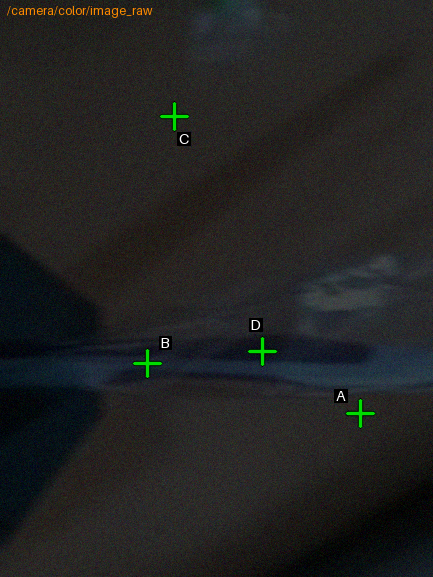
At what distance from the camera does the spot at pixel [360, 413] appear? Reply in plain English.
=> The spot at pixel [360, 413] sits about 23.8 cm away.
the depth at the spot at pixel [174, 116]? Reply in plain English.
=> 18.8 cm, roughly.
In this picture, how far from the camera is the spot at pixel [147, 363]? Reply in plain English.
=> It's about 10.1 cm away.
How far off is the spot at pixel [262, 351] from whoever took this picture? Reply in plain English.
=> Looks like 10.4 cm.
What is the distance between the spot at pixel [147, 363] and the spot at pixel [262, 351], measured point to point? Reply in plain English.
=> It's about 1.7 cm.
